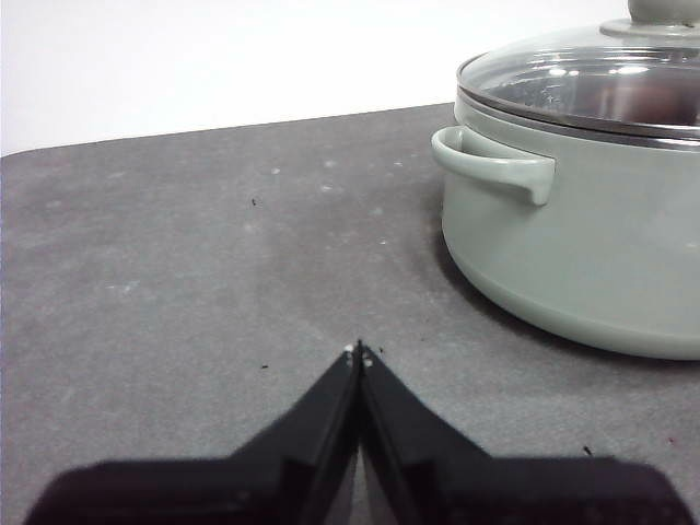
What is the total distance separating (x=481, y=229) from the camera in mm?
298

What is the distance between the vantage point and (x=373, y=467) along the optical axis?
0.10 m

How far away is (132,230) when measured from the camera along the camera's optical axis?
47.1 centimetres

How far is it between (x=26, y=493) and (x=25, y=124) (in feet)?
1.96

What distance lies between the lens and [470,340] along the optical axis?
0.32 meters

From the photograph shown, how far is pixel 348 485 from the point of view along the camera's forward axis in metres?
0.11

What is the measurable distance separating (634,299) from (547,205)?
0.209ft

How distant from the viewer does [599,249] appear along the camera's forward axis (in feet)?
0.81

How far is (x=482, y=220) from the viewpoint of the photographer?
29.5 cm

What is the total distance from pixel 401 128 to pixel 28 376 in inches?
21.25

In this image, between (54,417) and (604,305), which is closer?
(604,305)

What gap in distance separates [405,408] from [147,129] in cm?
72.9

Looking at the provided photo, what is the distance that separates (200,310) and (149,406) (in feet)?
0.29

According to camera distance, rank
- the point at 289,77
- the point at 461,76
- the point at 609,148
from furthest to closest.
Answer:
the point at 289,77, the point at 461,76, the point at 609,148

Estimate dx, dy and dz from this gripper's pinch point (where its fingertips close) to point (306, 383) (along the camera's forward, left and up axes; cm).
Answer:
(16.0, 3.0, -4.4)

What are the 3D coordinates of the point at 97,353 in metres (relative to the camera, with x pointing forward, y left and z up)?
(0.325, 0.169, -0.059)

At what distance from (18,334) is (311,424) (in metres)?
0.34

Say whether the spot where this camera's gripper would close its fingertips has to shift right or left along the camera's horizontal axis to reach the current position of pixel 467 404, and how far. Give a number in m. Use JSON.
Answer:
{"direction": "right", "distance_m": 0.060}

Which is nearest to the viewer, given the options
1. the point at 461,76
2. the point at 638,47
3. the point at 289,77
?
the point at 638,47

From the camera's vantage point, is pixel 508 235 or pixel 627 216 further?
pixel 508 235

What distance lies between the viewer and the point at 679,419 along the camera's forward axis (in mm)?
256

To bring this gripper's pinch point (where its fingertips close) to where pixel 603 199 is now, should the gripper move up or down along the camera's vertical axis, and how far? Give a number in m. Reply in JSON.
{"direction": "up", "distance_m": 0.057}

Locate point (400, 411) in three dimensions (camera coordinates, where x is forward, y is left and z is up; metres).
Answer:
(0.094, -0.008, -0.028)

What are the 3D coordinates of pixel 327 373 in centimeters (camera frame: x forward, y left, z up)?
(11.3, 0.7, -2.5)

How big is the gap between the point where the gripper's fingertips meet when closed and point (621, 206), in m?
0.17

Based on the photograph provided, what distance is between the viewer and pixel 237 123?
745mm

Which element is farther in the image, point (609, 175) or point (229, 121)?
point (229, 121)
